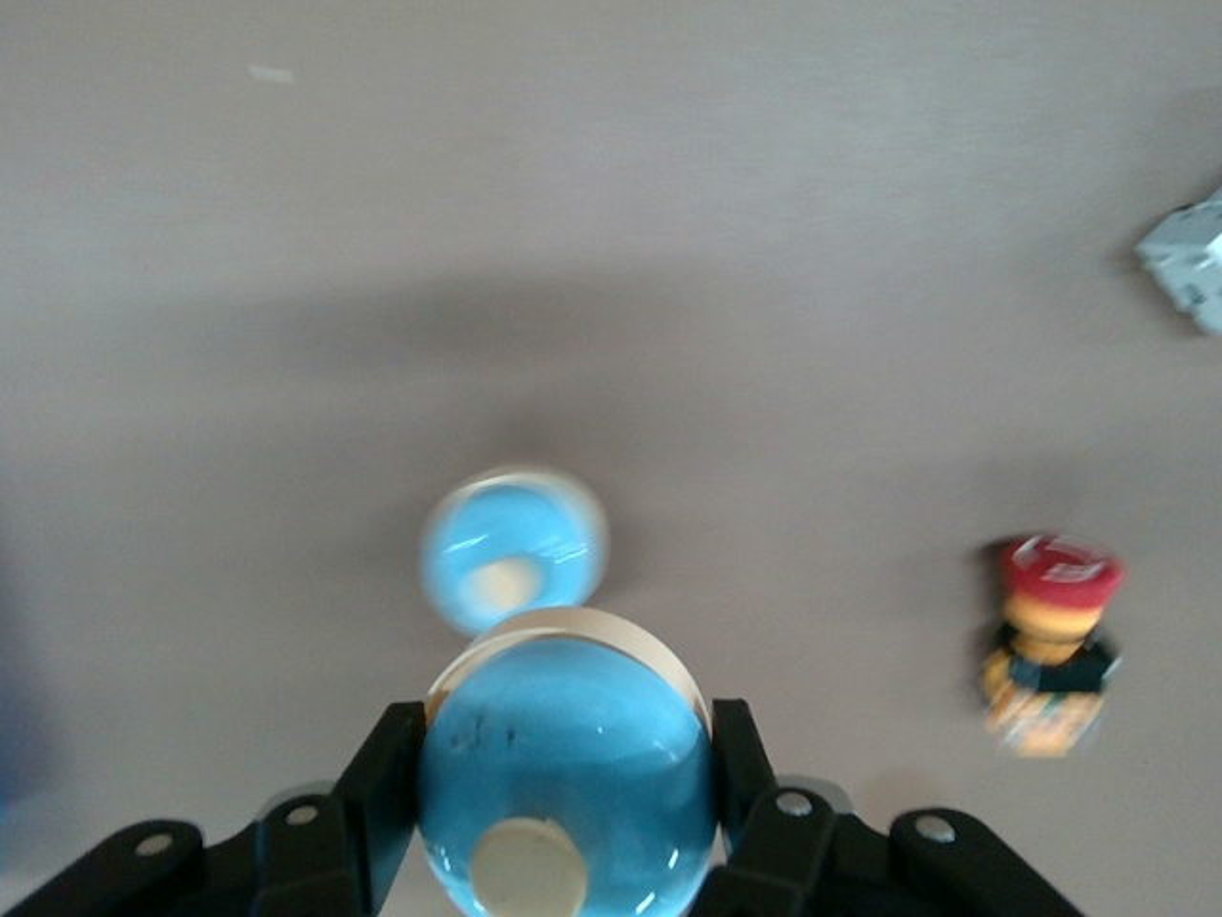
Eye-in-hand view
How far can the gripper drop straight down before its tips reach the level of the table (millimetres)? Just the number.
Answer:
133
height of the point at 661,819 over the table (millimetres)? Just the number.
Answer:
167
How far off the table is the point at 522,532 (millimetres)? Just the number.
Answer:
32
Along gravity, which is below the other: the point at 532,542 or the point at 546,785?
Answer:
point at 532,542
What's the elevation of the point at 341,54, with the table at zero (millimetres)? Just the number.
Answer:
0
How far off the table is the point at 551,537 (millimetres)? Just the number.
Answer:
29
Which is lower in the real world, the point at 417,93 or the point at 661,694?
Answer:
point at 417,93
